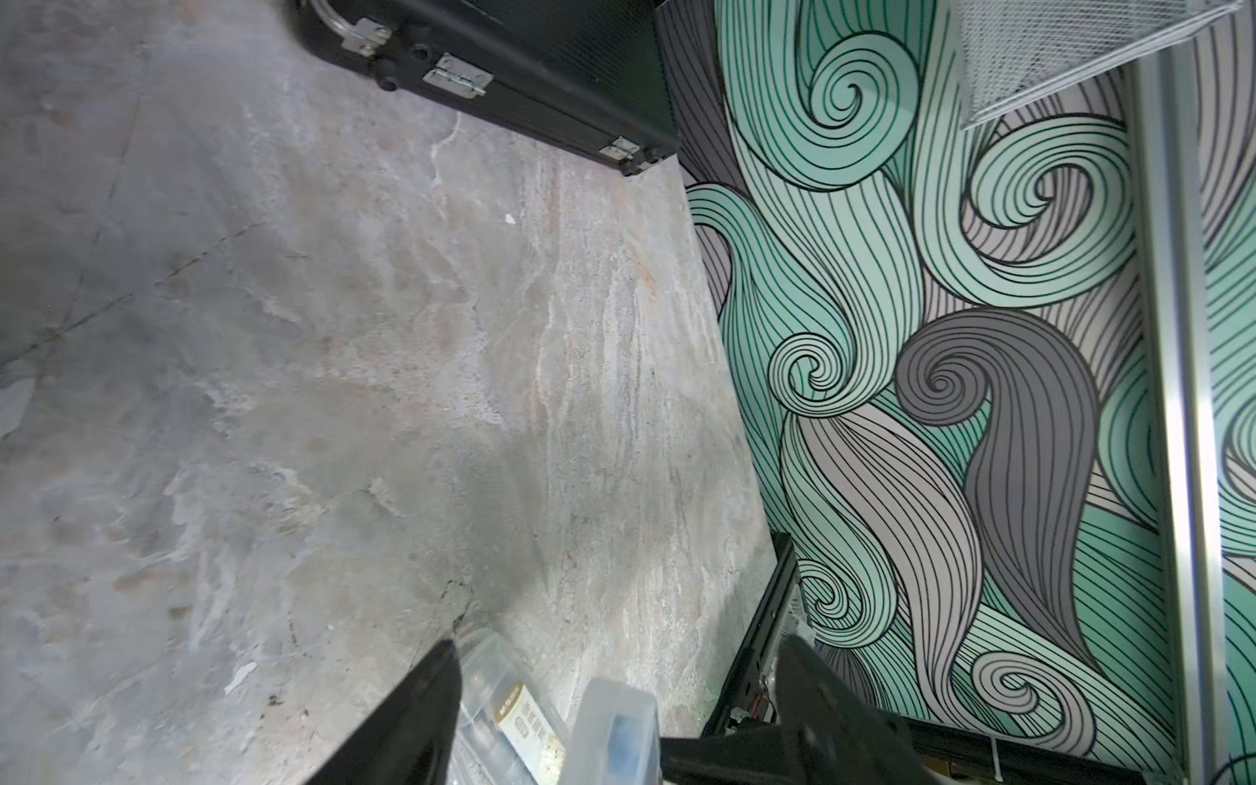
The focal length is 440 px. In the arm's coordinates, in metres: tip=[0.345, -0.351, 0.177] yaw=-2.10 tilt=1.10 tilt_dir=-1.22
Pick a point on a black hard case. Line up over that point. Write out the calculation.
Black hard case: pixel (569, 55)
Spot straight below the gripper: (325, 596)
Offset right in the image ≈ 0.069 m
Offset up in the image ≈ 0.312 m
Image right, in the arm's axes = (cos(yaw), sin(yaw)) = (cos(-2.10), sin(-2.10)) = (-0.505, -0.863)
Image up, in the arm's axes = (-sin(yaw), cos(yaw)) = (0.863, -0.505)
Move = offset right × image right + offset up × image up = 0.069 × (-0.505, -0.863) + 0.312 × (0.863, -0.505) = (0.234, -0.217) m
Target = tip + move = (0.345, -0.351) + (0.234, -0.217) = (0.579, -0.568) m
Distance to move = √(0.234² + (-0.217)²) = 0.319 m
Lined up before moving (within 0.02 m)? 0.319 ≥ 0.02, so no
